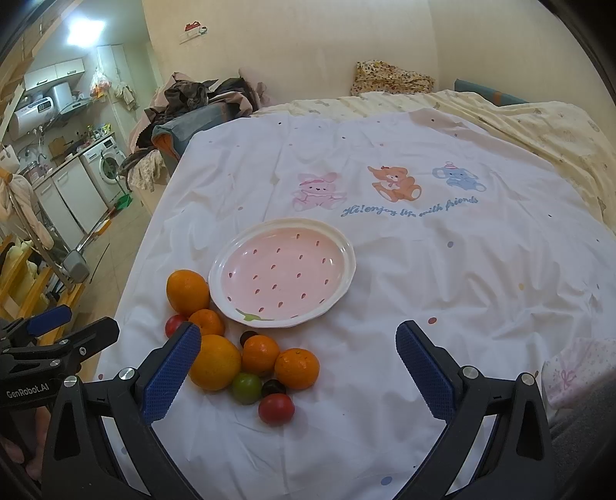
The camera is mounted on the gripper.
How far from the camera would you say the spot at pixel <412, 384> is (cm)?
About 16.9 cm.
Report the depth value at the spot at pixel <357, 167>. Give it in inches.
About 19.7 in.
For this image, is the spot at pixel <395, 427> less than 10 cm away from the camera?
No.
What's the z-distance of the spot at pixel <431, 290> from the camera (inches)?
About 10.2 in.
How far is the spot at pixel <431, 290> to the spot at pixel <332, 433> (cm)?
About 20.0 cm.
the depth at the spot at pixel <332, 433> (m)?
About 0.158 m.
